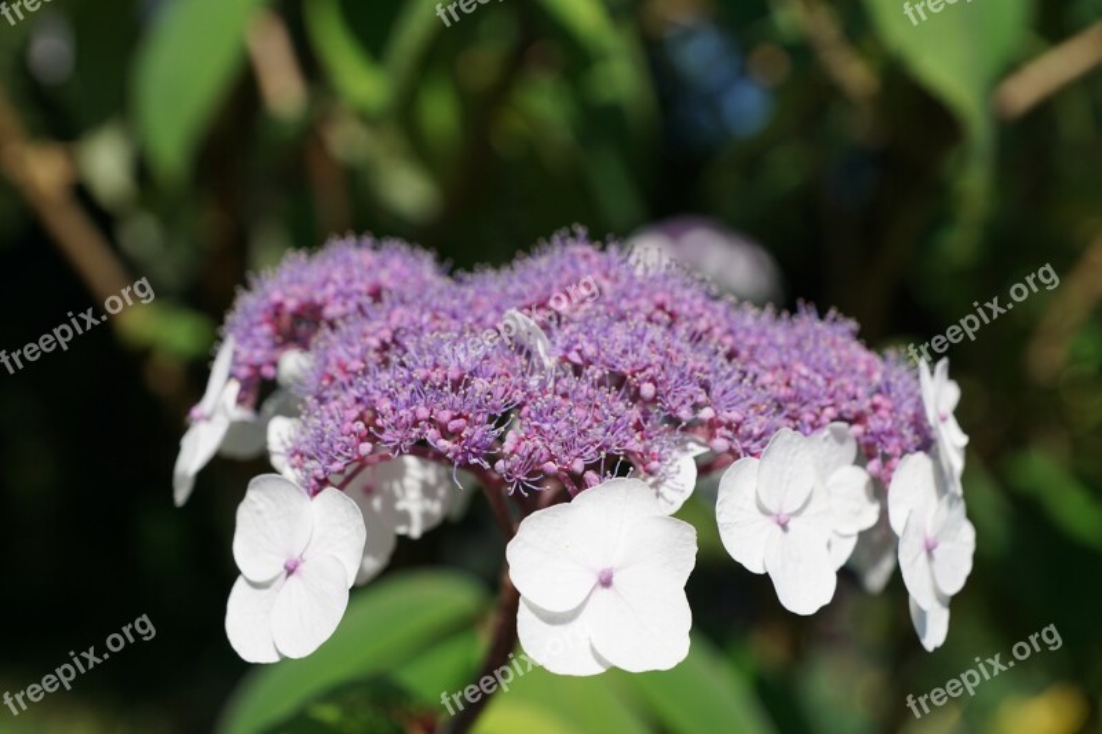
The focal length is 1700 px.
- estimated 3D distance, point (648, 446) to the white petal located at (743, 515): 2.0 cm.
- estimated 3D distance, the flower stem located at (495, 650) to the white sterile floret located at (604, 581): 5.3 cm.
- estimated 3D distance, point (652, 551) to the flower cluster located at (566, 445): 2.3 cm.
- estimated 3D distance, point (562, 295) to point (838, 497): 6.3 cm.
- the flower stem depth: 32.2 cm.
